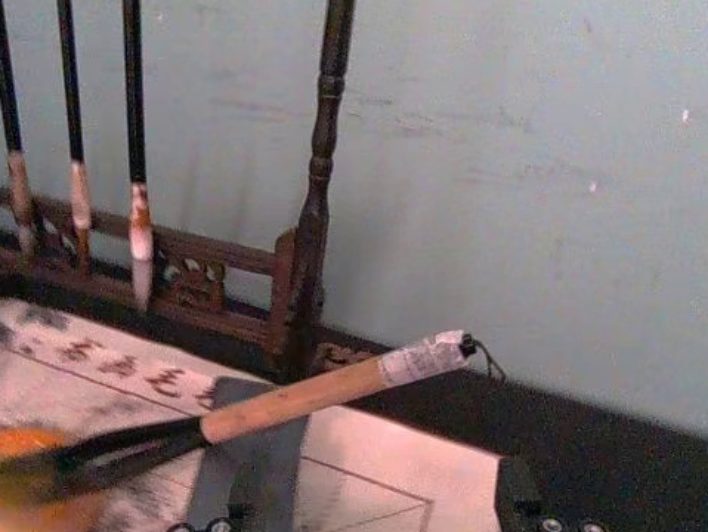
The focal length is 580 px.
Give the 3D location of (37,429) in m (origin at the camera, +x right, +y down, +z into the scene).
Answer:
(-0.168, 0.087, 0.304)

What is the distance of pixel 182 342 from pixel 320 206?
0.178 m

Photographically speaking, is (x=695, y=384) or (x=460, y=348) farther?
(x=695, y=384)

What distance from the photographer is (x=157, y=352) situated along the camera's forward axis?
0.408m

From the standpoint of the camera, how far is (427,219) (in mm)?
417

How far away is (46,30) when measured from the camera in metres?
0.459

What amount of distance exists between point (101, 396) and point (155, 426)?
0.449ft

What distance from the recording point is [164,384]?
378 mm

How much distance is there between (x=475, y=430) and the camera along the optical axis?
379mm

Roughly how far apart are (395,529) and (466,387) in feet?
0.479

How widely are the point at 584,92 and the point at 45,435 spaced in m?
0.361

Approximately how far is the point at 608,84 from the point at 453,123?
9.4cm

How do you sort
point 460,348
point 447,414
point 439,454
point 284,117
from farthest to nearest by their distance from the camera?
point 284,117 > point 447,414 > point 439,454 > point 460,348

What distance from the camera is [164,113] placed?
0.453m

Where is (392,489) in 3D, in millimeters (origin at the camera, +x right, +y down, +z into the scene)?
(22, 126, 322)

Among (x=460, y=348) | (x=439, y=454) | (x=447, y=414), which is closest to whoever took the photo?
(x=460, y=348)

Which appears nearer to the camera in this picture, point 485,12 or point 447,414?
point 485,12

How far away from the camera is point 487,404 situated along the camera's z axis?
40.6 cm

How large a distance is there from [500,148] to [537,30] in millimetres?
72

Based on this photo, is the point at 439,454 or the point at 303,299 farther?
the point at 439,454

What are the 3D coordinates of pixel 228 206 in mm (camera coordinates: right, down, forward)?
(-100, -47, 468)

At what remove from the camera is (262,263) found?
0.329 m

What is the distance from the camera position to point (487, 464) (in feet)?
1.139
